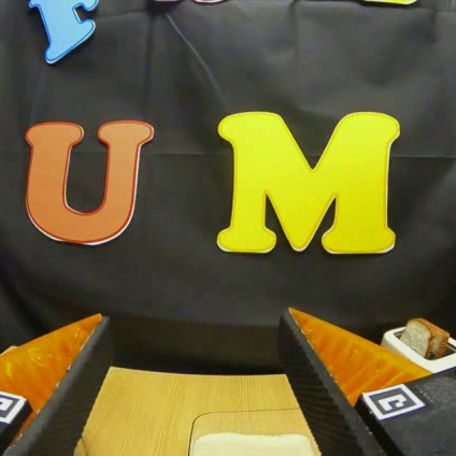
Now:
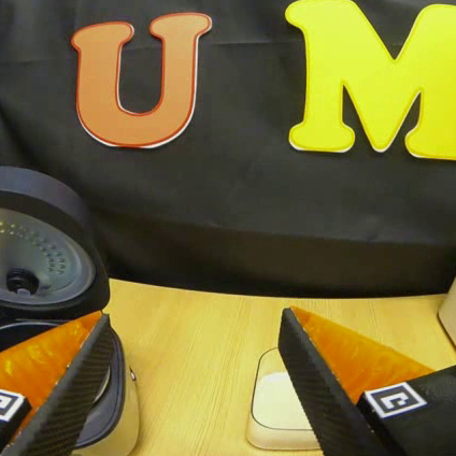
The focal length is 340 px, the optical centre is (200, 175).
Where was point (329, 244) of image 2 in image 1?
[256, 331]
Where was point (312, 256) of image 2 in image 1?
[241, 342]
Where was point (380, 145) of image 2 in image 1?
[298, 245]
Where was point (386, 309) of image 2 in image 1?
hidden
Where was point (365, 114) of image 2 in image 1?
[285, 219]
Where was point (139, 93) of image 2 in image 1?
[84, 193]
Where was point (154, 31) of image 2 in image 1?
[101, 136]
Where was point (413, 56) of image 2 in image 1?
[330, 165]
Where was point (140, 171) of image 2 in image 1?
[82, 264]
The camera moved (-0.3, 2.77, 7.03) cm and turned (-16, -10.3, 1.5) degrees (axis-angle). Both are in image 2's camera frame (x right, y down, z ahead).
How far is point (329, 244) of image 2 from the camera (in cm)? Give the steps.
Same point in image 1: (256, 331)
Lens distortion: too large to triangulate
Depth ≈ 54.9 cm
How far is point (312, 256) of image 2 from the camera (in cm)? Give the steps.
Same point in image 1: (241, 342)
Lens distortion: too large to triangulate
Depth ≈ 57.4 cm
